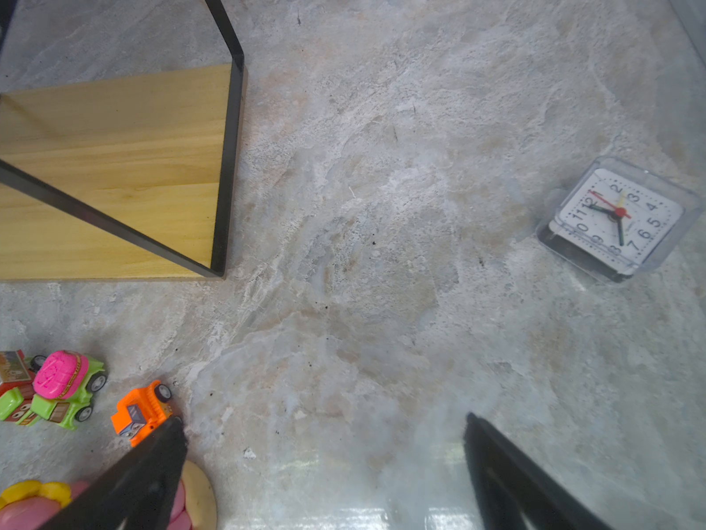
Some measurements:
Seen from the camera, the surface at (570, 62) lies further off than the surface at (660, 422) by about 66 millimetres.
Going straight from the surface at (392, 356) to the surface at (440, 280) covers 62 millimetres.
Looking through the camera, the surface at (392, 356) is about 212 millimetres away.
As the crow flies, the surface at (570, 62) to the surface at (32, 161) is 496 millimetres.
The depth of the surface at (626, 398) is 199 millimetres.
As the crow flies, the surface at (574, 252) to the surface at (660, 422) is 103 millimetres.
